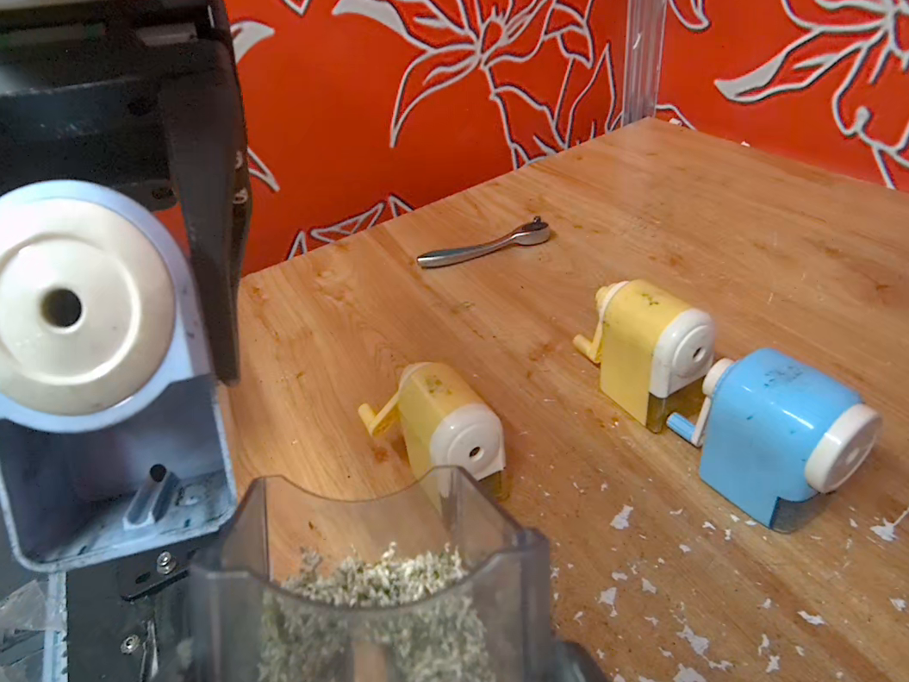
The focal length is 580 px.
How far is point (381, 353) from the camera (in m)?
0.552
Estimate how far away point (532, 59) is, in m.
0.791
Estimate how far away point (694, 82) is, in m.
0.797
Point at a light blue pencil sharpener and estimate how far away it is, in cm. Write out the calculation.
Position in the image: (786, 436)
Edges: (723, 495), (820, 371)
Size in the image = sqrt((820 - 723)^2 + (495 - 371)^2) = 157 px
Physical size: about 8.8 cm
Depth = focal length * physical size / size in the image = 580 * 8.8 / 157 = 32.5 cm
